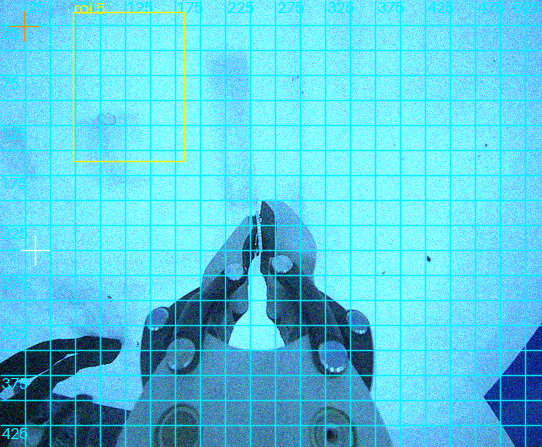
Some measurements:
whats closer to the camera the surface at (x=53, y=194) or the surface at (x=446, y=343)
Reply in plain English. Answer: The surface at (x=53, y=194) is the nearer one.
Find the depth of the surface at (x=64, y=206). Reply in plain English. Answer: I'd say 19.0 centimetres.
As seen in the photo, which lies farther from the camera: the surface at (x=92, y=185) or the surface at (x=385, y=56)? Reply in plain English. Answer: It's the surface at (x=92, y=185).
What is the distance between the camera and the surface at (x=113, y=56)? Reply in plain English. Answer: Close to 13.4 centimetres.
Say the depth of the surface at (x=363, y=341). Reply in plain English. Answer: Close to 6.5 centimetres.
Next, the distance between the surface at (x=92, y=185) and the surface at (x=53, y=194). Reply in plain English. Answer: That's roughly 4.9 centimetres.
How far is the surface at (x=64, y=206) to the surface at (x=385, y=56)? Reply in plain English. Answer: Roughly 30.0 centimetres.
